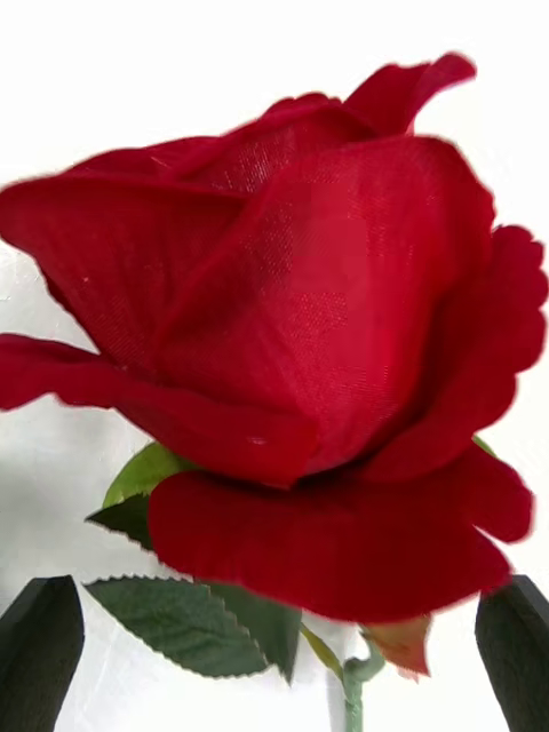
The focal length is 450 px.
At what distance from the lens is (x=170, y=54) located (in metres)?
0.10

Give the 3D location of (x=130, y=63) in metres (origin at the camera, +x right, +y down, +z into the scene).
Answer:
(-0.032, -0.071, 0.103)

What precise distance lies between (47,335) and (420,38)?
0.377 feet

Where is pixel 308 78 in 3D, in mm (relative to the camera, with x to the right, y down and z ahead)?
(9, -67, 103)

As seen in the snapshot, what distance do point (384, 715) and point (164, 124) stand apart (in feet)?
0.60

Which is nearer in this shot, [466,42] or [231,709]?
[466,42]

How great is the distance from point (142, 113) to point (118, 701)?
0.560ft

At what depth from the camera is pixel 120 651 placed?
0.449ft

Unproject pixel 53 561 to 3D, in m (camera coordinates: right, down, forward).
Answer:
(-0.063, 0.057, 0.131)

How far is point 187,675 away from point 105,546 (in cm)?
5.0

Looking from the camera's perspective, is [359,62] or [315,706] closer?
[359,62]

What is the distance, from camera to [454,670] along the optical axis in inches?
5.37

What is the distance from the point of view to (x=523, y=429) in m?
0.12

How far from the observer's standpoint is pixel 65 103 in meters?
0.10

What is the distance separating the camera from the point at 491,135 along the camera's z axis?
10.6 cm

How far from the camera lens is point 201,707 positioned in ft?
0.46

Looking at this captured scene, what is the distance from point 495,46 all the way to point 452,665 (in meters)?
0.17

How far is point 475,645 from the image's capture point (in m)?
0.13

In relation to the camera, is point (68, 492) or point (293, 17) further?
point (68, 492)

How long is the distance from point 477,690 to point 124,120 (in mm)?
190

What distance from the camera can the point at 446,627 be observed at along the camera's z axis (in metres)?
0.13
